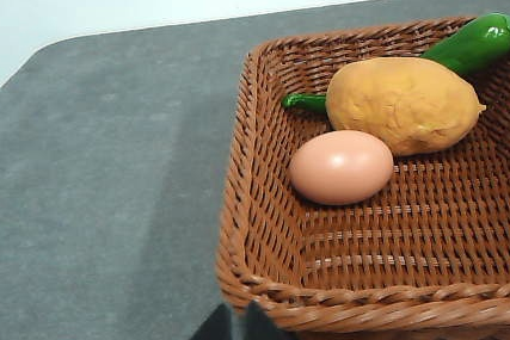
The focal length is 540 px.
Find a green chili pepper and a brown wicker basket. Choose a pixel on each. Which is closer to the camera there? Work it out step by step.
Green chili pepper: pixel (490, 36), depth ≈ 35.7 cm
Brown wicker basket: pixel (480, 254), depth ≈ 27.9 cm
Comparison: 27.9 < 35.7
Closer: brown wicker basket
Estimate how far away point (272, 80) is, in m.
0.406
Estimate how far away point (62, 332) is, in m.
0.284
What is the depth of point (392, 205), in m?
0.319
